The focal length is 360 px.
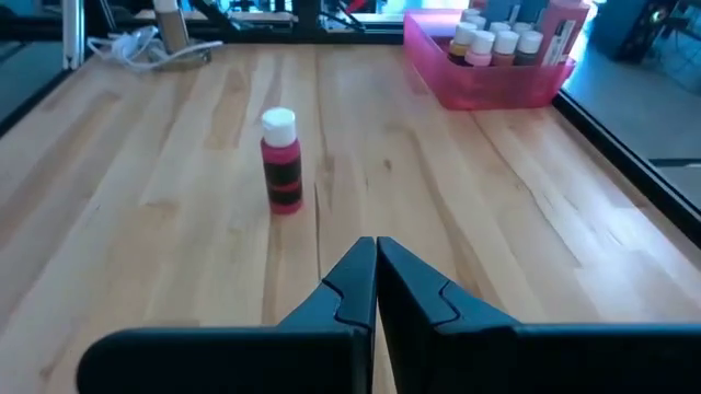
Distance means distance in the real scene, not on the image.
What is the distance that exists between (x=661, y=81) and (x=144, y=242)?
3.572 metres

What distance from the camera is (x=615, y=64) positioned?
9.471ft

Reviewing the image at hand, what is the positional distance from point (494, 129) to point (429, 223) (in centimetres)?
21.0

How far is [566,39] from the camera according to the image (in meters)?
0.458

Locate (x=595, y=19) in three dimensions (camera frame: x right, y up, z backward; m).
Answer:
(2.194, 1.557, -3.129)

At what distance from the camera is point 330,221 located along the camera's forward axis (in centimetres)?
34.1

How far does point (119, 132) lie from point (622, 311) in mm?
549

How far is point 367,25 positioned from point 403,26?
76 mm

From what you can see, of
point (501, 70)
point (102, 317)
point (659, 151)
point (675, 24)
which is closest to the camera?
point (102, 317)

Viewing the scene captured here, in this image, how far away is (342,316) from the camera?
2.41 inches

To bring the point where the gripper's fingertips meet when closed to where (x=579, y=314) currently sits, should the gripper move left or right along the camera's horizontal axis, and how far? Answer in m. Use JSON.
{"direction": "right", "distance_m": 0.172}

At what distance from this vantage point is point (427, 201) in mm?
367

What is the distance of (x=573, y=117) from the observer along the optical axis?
0.494m

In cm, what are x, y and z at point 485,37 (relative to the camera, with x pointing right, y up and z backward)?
(17.5, 19.9, -44.9)

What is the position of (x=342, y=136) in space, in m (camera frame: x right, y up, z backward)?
(-0.007, 0.073, -0.447)

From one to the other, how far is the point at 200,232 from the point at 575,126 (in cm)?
49.5

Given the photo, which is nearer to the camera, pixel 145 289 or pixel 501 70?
pixel 145 289

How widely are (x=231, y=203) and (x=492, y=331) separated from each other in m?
0.340

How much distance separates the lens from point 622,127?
2.146m

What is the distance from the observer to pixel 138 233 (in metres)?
0.320

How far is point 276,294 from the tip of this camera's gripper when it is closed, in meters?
0.194

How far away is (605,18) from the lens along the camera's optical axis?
3.048m

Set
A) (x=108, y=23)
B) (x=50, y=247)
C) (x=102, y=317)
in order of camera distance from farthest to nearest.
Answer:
1. (x=108, y=23)
2. (x=50, y=247)
3. (x=102, y=317)

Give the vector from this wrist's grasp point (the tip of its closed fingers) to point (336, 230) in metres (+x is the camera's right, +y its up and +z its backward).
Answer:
(-0.021, -0.015, -0.225)

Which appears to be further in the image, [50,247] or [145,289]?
[50,247]

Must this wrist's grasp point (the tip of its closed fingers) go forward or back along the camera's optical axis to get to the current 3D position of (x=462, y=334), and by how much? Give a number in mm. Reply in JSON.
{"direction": "back", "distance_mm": 60}

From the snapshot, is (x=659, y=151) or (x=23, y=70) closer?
(x=23, y=70)
